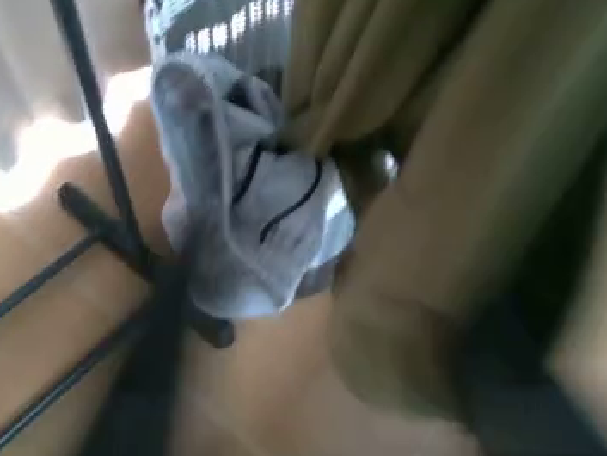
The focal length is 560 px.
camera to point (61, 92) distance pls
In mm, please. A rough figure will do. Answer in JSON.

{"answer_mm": 904}

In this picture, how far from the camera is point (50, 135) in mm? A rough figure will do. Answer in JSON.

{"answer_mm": 934}

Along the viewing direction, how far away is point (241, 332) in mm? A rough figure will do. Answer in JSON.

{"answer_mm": 831}

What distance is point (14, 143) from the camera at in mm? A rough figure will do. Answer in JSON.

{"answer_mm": 883}

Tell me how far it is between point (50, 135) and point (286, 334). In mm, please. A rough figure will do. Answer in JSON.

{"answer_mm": 530}

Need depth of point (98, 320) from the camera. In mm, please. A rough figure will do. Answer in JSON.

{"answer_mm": 810}

